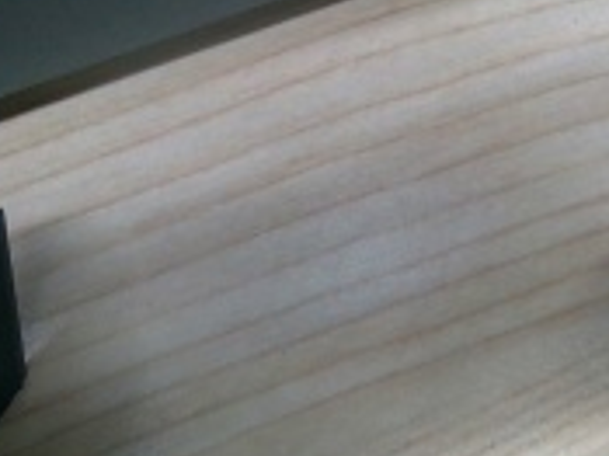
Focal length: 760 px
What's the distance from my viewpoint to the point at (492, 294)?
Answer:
The point at (492, 294) sits about 13.4 cm away.
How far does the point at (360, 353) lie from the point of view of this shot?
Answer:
13.0 cm from the camera.
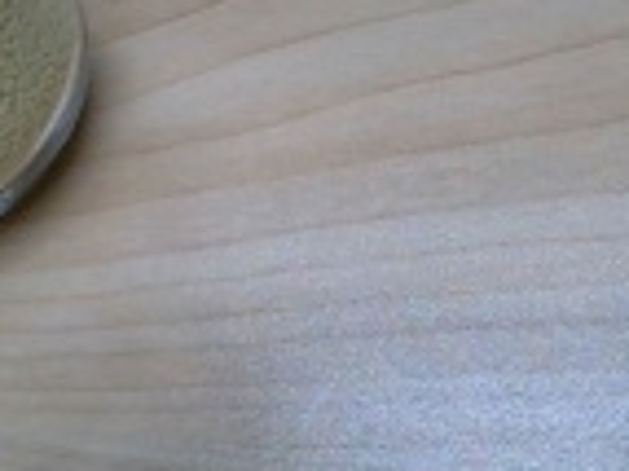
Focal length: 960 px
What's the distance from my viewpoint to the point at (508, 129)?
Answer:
The point at (508, 129) sits about 14.3 cm away.
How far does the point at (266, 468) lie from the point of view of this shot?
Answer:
11.9 cm from the camera.
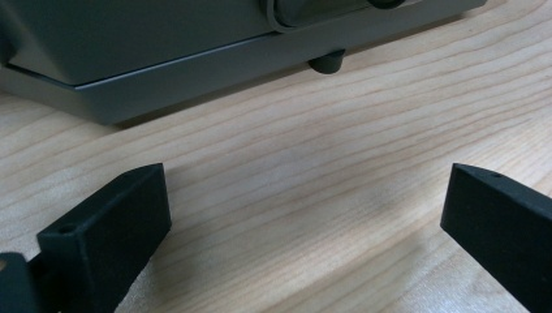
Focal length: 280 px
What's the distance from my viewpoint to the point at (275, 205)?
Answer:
The point at (275, 205) sits about 13.6 cm away.
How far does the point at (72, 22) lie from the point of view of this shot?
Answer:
9.2 cm from the camera.
